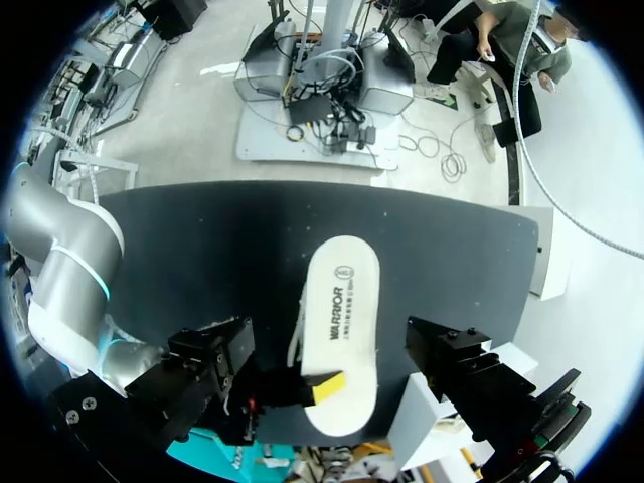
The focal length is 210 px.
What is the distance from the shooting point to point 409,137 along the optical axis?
1.04 metres

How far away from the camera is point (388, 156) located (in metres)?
0.95

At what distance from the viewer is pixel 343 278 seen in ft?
0.60

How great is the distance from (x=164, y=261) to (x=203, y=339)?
347 millimetres

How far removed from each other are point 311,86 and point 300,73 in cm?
13.8

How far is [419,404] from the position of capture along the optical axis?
0.32 meters

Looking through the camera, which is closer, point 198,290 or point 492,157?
point 198,290

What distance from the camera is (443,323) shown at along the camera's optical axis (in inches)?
14.72

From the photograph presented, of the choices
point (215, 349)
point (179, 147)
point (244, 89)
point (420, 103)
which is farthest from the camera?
point (420, 103)

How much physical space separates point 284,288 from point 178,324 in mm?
242

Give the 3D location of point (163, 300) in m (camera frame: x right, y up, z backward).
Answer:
(-0.321, -0.104, -0.316)

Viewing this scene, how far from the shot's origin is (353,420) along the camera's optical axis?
0.634ft

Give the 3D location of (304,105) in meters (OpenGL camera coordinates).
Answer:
(-0.110, 0.668, -0.838)

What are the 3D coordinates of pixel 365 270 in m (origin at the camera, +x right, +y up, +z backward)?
(0.034, -0.020, -0.185)

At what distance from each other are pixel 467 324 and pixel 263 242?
0.46 meters

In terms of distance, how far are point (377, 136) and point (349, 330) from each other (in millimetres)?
990

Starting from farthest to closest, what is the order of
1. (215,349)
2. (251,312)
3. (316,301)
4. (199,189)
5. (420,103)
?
(420,103)
(251,312)
(199,189)
(316,301)
(215,349)

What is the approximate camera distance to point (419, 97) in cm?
100.4

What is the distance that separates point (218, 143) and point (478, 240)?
1.19 m

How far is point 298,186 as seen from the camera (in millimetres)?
311

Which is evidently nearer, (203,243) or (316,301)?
(316,301)

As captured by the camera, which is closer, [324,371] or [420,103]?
[324,371]

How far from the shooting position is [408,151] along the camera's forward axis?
3.441 ft
